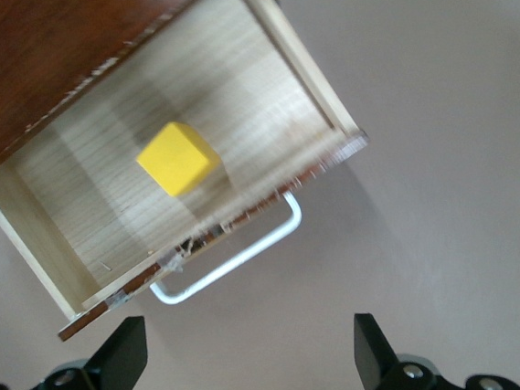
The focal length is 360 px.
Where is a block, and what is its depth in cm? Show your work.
Pixel: (178, 158)
Endpoints: (156, 135), (200, 182)
Size in pixels = √((200 − 156)² + (182 − 135)²) = 64 px
True size ≈ 5.5 cm
Depth = focal length × true size ÷ size in pixels = 360 × 5.5 ÷ 64 = 30.9 cm
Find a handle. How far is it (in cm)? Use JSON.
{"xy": [230, 262], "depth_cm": 33.3}
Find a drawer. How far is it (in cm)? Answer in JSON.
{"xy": [79, 191], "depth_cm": 37.1}
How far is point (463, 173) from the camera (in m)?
0.443
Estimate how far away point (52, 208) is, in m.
0.375
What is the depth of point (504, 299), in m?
0.446
